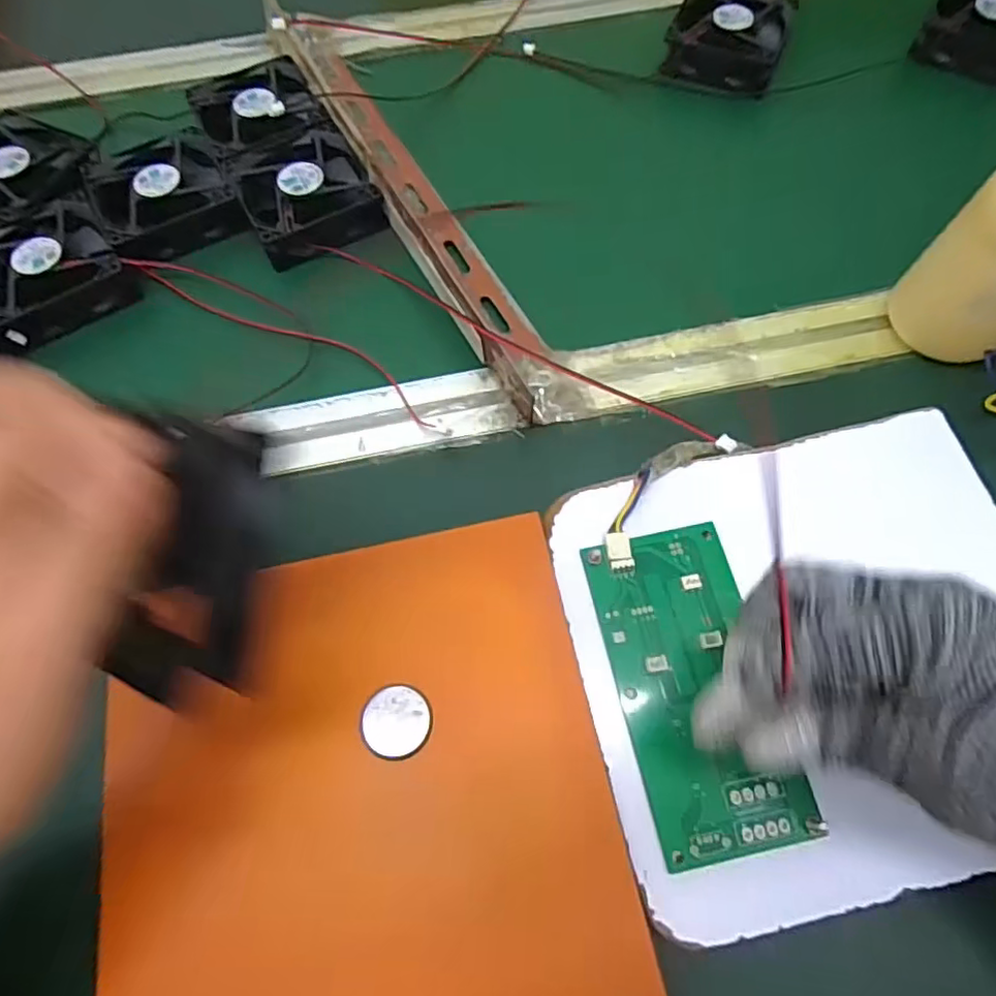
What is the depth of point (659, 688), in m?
0.269
